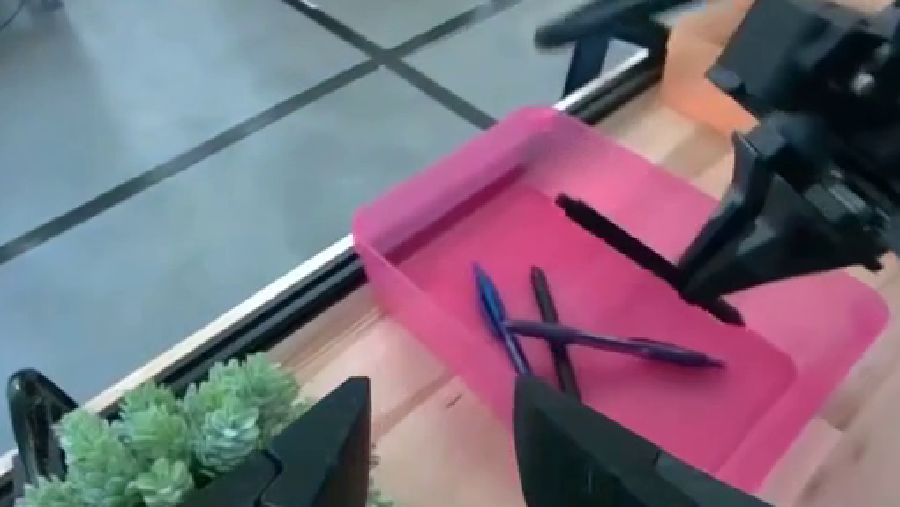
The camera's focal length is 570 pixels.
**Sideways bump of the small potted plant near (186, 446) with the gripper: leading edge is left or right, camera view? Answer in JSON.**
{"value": "left"}

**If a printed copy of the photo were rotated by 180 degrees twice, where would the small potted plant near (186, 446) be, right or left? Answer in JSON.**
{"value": "left"}

